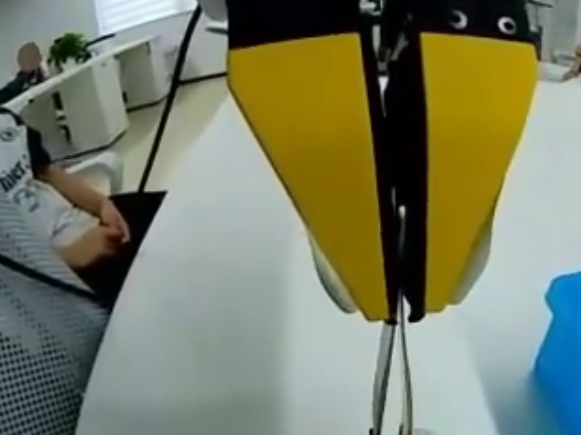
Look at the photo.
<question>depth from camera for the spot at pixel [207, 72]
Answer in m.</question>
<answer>The spot at pixel [207, 72] sits about 4.288 m away.</answer>
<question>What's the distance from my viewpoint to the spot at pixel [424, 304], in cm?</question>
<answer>6.1 cm.</answer>
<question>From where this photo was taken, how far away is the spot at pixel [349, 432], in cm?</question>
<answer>14.8 cm, roughly.</answer>
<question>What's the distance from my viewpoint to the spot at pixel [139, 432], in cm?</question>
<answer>Roughly 16.3 cm.</answer>
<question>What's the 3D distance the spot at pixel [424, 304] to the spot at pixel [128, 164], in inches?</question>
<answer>The distance is about 113.1 in.</answer>
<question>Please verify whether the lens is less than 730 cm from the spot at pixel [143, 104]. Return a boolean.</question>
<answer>true</answer>
